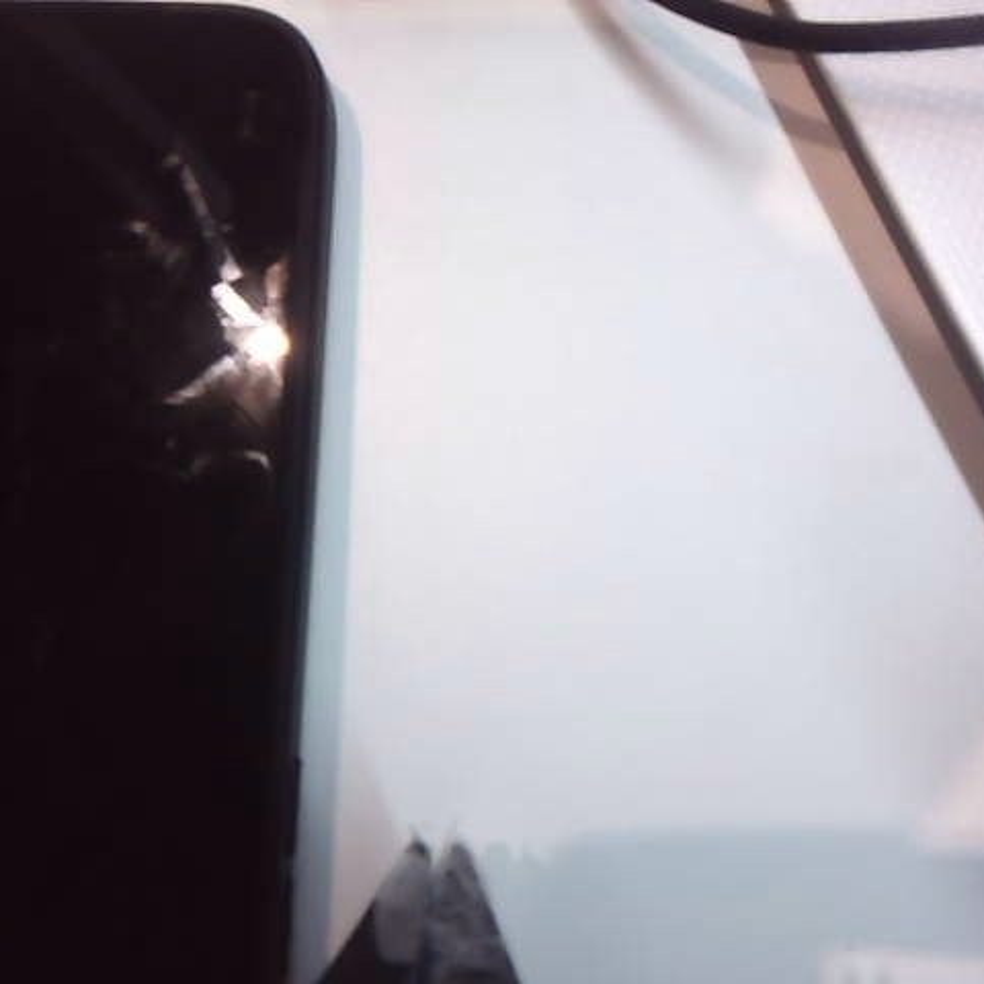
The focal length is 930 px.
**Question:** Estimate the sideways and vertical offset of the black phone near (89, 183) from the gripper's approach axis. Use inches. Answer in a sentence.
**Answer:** To line the gripper up with the black phone near (89, 183) in its own frame, it should move 1.9 in to the left and 2.0 in up.

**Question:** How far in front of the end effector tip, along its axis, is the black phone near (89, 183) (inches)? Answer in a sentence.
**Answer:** The remaining forward travel before the fingers are even with the black phone near (89, 183) is 2.4 in.

